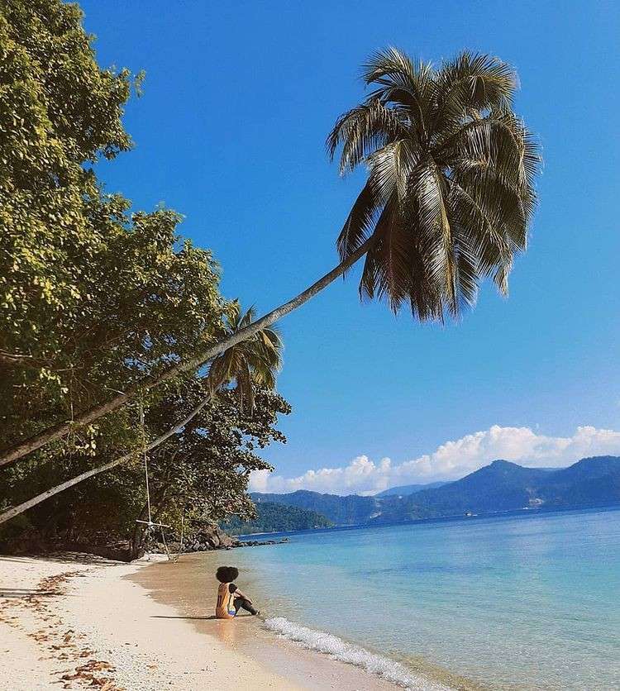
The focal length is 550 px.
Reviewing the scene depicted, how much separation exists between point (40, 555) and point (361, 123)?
87.9 ft

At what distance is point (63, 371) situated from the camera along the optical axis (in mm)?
9336

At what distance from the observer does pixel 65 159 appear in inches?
331

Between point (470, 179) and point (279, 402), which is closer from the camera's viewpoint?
point (470, 179)

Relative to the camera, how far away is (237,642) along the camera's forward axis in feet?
29.1

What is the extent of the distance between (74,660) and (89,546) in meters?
28.6

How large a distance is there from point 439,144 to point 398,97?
57.3 inches

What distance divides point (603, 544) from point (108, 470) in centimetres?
2797

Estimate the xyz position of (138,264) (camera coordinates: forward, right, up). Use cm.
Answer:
(934, -290, 138)

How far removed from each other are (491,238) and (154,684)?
10.5 metres

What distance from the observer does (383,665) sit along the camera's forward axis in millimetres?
7652

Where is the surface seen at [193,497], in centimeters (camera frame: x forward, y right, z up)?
(3247, -689, -893)

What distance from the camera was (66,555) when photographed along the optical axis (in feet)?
95.7

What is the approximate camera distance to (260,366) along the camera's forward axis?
82.0 feet

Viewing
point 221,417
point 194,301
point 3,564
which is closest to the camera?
point 194,301

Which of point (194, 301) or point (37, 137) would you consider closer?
point (37, 137)

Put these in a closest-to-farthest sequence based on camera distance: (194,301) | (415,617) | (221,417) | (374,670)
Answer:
(374,670) → (194,301) → (415,617) → (221,417)

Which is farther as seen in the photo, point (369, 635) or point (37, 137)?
point (369, 635)

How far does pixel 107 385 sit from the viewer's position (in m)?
10.9

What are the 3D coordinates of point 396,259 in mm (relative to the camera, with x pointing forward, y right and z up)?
(11773, 1845, 1845)

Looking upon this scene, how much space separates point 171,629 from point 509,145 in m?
11.8

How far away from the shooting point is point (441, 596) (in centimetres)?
1608

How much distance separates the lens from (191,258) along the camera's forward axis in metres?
9.71
